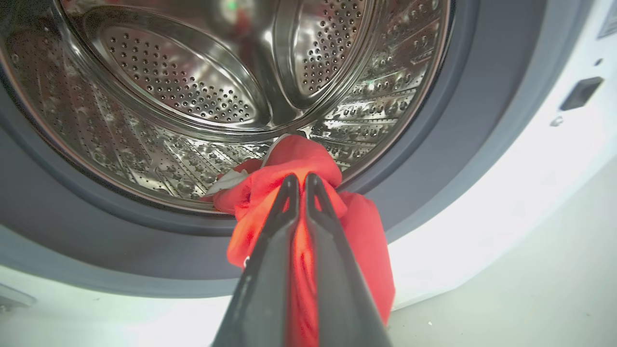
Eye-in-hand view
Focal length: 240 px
The range from the camera to pixel column 436, row 211 is 21.2 centimetres.
Pixel column 268, row 102 lies at a distance from pixel column 53, row 289 of about 42.1 centimetres.
When pixel column 53, row 289 and pixel column 496, row 117 are compared by distance to the camera, the closer is pixel column 496, row 117.
